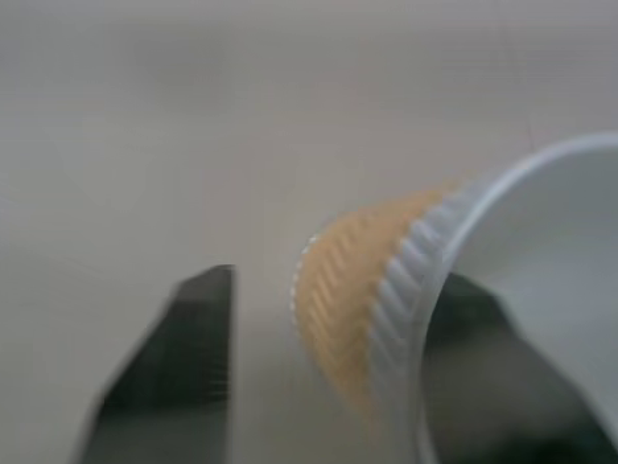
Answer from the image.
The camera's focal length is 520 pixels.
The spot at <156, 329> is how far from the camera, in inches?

2.8 in

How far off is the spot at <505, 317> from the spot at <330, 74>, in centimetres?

12.1 cm

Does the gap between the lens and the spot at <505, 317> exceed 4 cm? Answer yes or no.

Yes

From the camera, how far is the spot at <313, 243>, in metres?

0.165 m

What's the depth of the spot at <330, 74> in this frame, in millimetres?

173 mm

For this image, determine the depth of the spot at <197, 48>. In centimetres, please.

15.4 cm

